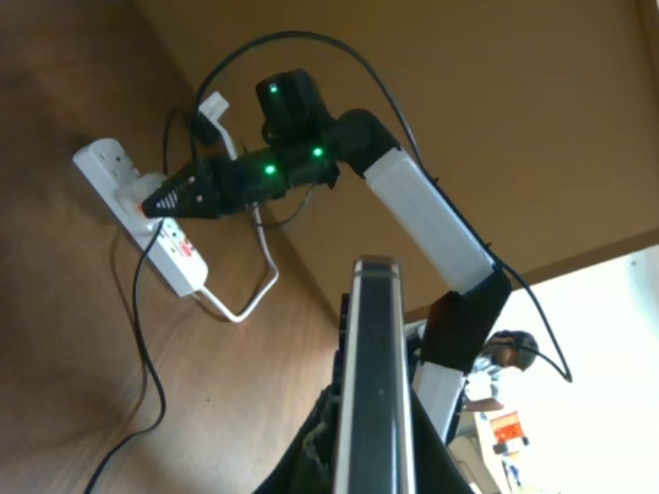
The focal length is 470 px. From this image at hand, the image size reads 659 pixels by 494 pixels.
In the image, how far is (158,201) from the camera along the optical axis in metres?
0.508

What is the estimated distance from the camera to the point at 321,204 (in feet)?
3.198

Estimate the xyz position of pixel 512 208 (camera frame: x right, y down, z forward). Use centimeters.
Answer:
(36.6, -7.7, 90.4)

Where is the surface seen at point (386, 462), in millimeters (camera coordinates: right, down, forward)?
(8, 29, 63)

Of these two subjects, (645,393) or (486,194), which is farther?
(645,393)

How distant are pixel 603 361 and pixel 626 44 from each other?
2733 millimetres

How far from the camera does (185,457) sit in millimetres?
510

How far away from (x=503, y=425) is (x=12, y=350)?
3266 mm

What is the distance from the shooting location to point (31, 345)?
0.410 m

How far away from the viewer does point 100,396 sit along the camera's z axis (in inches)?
17.62

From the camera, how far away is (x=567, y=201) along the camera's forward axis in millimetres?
877

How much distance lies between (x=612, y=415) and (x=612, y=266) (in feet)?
3.784

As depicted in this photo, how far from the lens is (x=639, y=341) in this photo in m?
2.800

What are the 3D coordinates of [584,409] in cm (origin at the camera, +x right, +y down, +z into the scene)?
(174.9, 111.7, 304.6)

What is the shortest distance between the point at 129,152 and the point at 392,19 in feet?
1.566

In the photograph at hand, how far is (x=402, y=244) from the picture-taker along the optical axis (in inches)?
39.01

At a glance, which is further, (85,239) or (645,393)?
(645,393)

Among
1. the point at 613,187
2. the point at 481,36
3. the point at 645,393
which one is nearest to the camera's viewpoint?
the point at 481,36

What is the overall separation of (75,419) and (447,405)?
0.374 metres

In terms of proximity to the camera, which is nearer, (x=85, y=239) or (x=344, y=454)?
(x=344, y=454)

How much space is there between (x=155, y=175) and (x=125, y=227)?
0.232 feet

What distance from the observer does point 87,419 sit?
42.7cm

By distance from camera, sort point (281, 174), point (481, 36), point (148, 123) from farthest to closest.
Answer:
point (481, 36)
point (148, 123)
point (281, 174)
